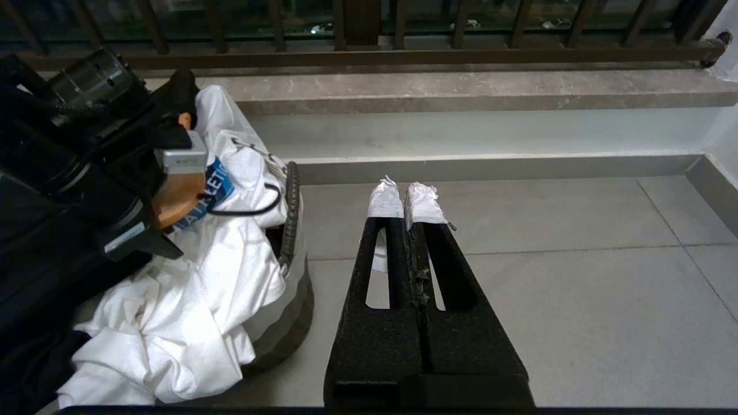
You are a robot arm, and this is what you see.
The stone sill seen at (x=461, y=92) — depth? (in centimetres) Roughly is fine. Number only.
80
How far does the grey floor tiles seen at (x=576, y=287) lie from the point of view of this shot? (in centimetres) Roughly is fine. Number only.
79
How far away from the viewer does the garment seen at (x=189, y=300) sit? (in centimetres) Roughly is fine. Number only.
40
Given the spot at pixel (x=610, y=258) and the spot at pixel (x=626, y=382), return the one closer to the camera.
spot at pixel (x=626, y=382)
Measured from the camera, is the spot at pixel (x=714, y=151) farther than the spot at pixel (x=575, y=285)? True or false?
true
